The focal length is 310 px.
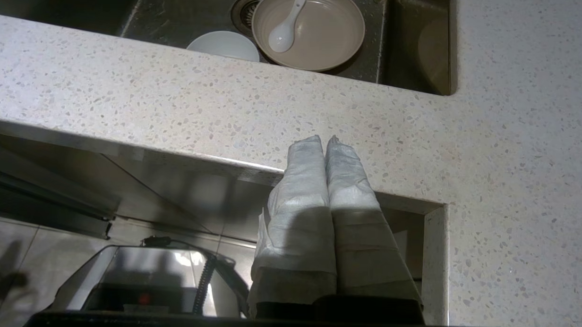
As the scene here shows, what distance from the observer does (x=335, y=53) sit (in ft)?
1.861

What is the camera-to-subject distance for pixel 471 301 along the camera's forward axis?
0.220 meters

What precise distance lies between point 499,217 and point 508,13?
9.07 inches

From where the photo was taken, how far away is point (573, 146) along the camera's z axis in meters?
0.272

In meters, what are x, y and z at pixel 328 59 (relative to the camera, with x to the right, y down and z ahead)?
(0.068, -0.189, 0.564)

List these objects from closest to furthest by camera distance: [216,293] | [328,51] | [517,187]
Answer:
[517,187] < [328,51] < [216,293]

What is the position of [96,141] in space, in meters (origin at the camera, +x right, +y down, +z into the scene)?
(-0.163, -0.018, 0.258)

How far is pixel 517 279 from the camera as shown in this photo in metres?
0.228

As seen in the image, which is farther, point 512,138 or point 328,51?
point 328,51

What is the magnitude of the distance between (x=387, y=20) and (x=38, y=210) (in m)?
0.935

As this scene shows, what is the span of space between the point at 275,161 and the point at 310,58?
14.10 inches

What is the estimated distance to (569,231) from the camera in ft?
0.797

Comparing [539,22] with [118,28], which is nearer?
[539,22]

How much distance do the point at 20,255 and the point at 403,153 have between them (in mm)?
1282

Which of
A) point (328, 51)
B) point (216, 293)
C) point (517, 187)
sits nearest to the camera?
point (517, 187)

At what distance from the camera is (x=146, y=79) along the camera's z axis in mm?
276

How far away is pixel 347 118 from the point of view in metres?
0.270

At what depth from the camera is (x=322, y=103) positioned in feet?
0.899

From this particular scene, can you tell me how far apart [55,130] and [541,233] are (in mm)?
404

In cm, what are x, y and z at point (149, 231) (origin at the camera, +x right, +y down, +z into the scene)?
(-48.6, 23.3, 105.0)

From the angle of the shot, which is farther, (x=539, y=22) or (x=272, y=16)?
(x=272, y=16)

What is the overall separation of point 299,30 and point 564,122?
430mm

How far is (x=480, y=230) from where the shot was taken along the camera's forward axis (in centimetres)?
24.0
